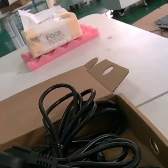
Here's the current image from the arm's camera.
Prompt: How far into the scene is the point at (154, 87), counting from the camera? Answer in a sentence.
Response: In camera coordinates, the point at (154, 87) has a depth of 401 mm.

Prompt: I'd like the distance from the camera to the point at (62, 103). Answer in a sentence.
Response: The point at (62, 103) lies at roughly 382 mm from the camera.

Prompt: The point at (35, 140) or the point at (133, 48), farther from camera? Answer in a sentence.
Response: Comparing how far the point at (35, 140) and the point at (133, 48) are from the camera, the farther is the point at (133, 48).

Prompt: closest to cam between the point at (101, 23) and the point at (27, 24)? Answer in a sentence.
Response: For the point at (101, 23) versus the point at (27, 24), closer to the camera is the point at (27, 24).

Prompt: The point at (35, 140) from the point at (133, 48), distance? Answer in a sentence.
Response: The vector from the point at (35, 140) to the point at (133, 48) has a length of 317 mm.

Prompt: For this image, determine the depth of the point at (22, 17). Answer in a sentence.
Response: Relative to the camera, the point at (22, 17) sits at a depth of 631 mm.

